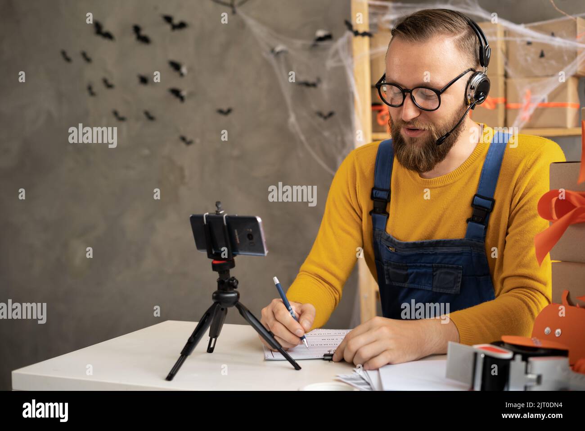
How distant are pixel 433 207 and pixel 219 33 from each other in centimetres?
194

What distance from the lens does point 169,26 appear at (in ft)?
10.1

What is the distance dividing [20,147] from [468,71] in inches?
111

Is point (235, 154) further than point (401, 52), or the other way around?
point (235, 154)

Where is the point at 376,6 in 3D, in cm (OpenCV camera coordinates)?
(41, -101, 274)

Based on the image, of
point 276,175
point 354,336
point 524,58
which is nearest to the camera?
point 354,336

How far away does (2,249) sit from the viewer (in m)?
3.38

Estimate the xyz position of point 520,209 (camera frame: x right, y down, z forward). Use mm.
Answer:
(546, -15, 1354)

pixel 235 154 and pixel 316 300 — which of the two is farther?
pixel 235 154

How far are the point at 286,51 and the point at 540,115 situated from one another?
4.17 ft

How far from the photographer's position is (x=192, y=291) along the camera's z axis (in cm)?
315

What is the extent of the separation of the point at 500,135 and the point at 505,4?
1.39m

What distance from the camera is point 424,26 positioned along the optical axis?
138 cm

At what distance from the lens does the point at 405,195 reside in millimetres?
1568

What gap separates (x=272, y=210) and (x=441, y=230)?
5.24 feet

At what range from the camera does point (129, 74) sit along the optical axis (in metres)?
3.15

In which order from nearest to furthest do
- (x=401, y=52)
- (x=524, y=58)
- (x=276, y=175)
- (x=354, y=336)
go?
1. (x=354, y=336)
2. (x=401, y=52)
3. (x=524, y=58)
4. (x=276, y=175)

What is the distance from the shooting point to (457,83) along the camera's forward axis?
4.53ft

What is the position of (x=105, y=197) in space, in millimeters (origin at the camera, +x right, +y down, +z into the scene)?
(-1069, -104, 3229)

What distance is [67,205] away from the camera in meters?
3.29

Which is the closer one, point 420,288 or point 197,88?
point 420,288

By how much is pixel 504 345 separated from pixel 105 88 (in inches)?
112

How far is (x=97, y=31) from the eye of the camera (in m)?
3.20
